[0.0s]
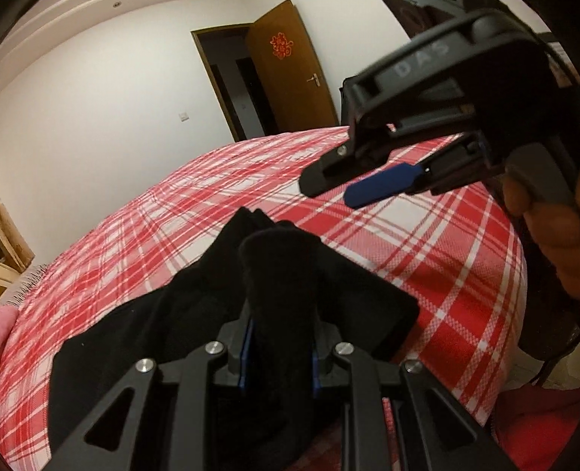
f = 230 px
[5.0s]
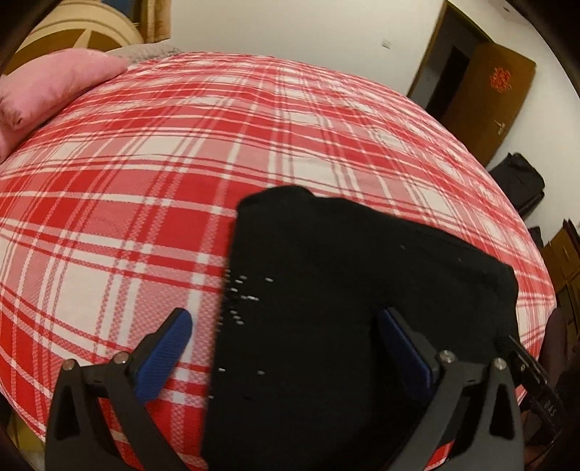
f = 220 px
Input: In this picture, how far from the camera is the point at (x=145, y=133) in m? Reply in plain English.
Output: That's 0.2 metres.
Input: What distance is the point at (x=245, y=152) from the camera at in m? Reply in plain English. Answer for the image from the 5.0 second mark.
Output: About 0.2 metres from the camera.
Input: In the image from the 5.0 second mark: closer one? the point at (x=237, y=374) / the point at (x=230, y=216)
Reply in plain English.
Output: Looks like the point at (x=237, y=374).
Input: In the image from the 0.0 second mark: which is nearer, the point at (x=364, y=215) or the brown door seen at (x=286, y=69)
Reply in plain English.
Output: I'd say the point at (x=364, y=215).
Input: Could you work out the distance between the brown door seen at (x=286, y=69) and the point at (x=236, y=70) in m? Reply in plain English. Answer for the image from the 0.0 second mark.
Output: approx 1.8 metres
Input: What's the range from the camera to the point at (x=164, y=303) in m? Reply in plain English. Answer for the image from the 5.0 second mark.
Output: 0.1 metres from the camera.
